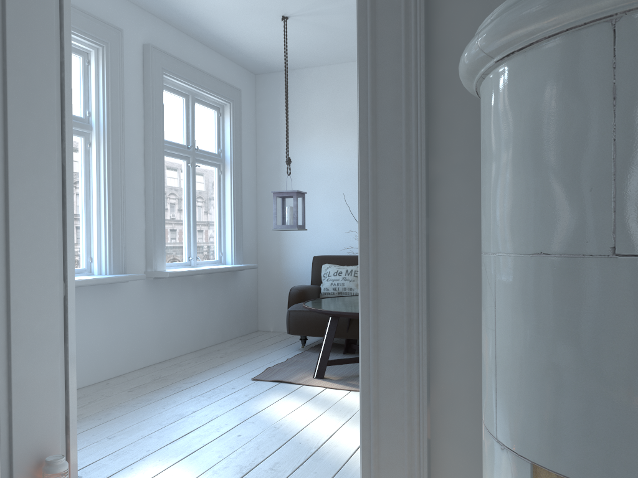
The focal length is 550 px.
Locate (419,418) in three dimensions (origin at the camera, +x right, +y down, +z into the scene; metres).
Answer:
(0.25, 0.42, 1.37)

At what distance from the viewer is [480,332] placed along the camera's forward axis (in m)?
1.37

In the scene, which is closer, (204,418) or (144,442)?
(144,442)

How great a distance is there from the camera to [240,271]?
5.74 metres

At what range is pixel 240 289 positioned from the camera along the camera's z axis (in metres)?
5.74

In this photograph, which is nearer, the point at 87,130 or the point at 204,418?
the point at 204,418

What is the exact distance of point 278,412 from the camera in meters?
3.14

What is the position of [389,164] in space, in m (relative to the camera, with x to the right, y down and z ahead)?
(0.18, -0.21, 1.39)

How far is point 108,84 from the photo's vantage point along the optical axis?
3.90 metres

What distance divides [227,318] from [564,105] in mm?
4960

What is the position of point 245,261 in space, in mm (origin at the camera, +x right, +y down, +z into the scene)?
(-773, 126, 5835)

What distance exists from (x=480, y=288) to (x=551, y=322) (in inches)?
22.4

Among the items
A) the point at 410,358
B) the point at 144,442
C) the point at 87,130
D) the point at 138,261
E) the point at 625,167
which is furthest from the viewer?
the point at 138,261

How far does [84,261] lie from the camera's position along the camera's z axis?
3850 mm

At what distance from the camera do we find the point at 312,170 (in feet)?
19.1

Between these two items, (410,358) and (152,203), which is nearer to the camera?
(410,358)

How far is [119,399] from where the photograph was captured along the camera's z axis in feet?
11.3

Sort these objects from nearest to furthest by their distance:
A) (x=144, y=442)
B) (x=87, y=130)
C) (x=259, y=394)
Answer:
(x=144, y=442)
(x=259, y=394)
(x=87, y=130)

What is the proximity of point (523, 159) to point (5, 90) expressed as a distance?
6.02 ft

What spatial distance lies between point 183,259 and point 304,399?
81.8 inches

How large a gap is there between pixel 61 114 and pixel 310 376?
2492 mm

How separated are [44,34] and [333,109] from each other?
388 cm

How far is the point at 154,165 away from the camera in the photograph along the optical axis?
14.3 ft
